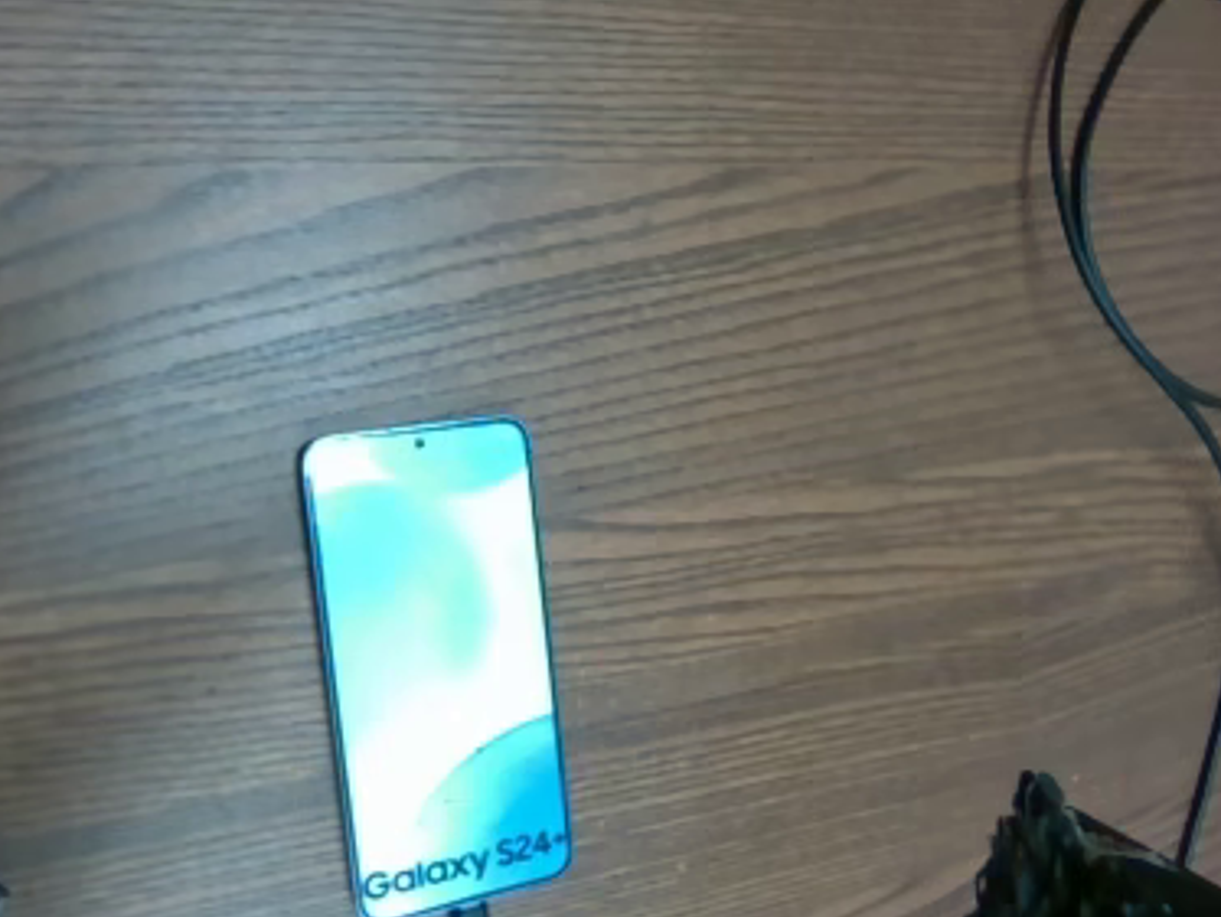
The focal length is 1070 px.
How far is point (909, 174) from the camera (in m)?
0.415
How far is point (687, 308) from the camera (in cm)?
38.1
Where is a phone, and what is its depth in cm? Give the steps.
Position in the image: (422, 487)
Edge pixels: (411, 425), (469, 901)
Span in the image = √((469 − 411)² + (901 − 425)²) = 480 px
Real span ≈ 15.7 cm
Distance from the camera = focal length × real span / span in the image = 1070 × 15.7 / 480 = 35.0 cm
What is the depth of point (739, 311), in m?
0.389
